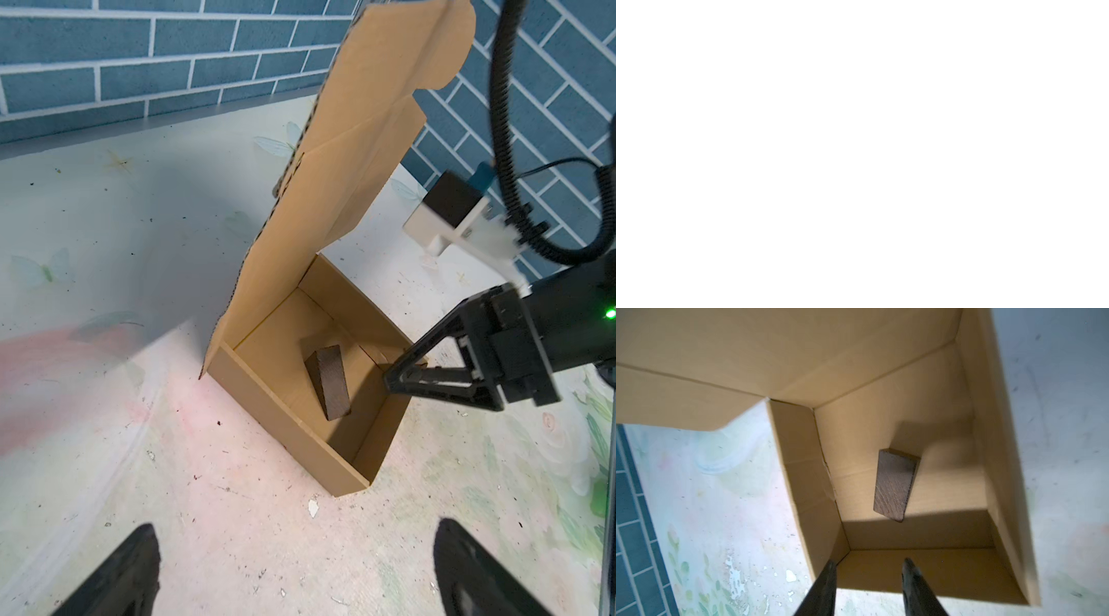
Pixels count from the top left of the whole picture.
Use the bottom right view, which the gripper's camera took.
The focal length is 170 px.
- Estimate the sideways and vertical offset of the small dark chip at (896, 484) from the gripper's line of sight.
- 2.7 centimetres right and 0.6 centimetres up
- By how much should the gripper move forward to bring its tips level with the small dark chip at (896, 484)?
- 7.1 centimetres
